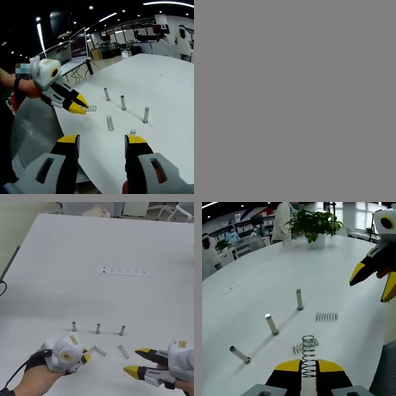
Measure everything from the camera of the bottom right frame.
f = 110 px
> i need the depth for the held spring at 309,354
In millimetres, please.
Around 186 millimetres.
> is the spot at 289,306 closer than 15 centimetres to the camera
no
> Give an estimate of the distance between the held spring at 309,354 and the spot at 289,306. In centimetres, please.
14.4 centimetres or so.
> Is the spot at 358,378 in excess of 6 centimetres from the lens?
yes
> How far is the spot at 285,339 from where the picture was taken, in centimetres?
Approximately 21.9 centimetres.
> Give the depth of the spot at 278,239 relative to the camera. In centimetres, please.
Close to 140.8 centimetres.
